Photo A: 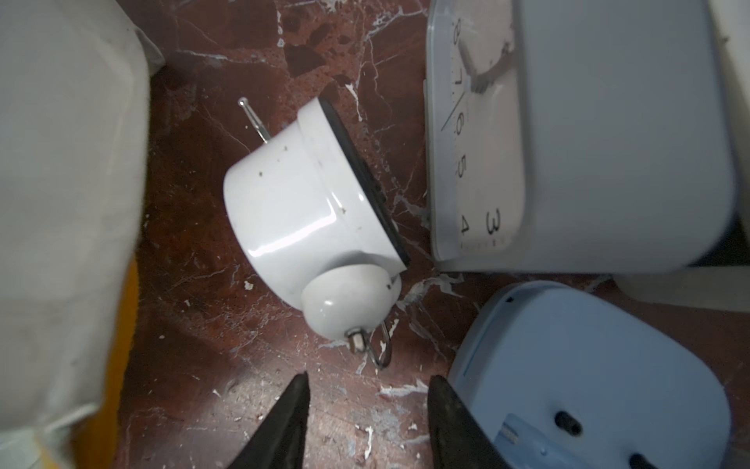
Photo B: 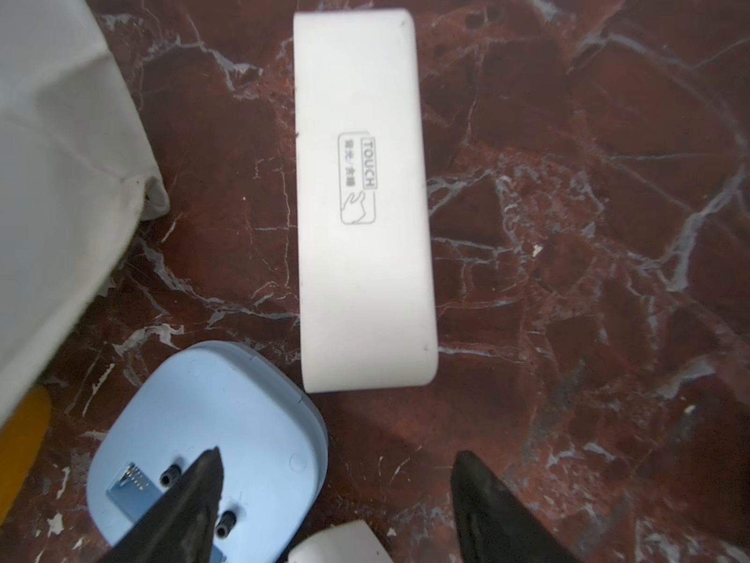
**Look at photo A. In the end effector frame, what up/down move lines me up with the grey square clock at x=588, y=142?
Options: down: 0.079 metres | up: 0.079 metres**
up: 0.079 metres

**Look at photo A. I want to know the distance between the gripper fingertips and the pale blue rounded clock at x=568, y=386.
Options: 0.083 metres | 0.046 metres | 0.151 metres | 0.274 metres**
0.083 metres

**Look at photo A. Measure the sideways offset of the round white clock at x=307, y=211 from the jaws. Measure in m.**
Left: 0.020 metres

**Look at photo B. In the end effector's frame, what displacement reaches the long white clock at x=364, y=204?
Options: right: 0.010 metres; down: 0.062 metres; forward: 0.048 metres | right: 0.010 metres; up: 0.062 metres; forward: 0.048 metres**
right: 0.010 metres; up: 0.062 metres; forward: 0.048 metres

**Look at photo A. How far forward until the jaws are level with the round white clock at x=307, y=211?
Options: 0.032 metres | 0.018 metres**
0.018 metres

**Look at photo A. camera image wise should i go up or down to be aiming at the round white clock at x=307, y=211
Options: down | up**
up

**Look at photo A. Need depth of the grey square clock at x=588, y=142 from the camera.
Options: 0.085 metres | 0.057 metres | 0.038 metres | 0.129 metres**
0.057 metres

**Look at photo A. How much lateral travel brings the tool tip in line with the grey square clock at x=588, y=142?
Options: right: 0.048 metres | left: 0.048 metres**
right: 0.048 metres

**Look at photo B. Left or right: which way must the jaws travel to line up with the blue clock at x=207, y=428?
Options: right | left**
left

